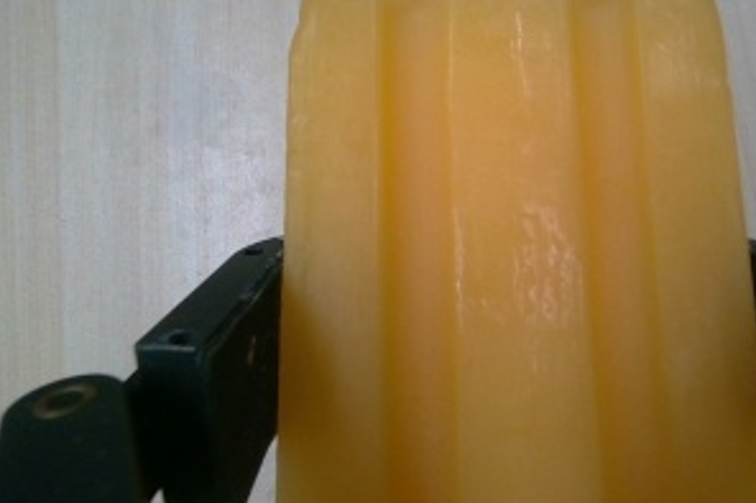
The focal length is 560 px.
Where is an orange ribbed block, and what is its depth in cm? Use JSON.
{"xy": [524, 374], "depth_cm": 7.5}
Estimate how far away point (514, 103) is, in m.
0.082
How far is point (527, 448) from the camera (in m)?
0.073
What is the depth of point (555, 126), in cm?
8.2
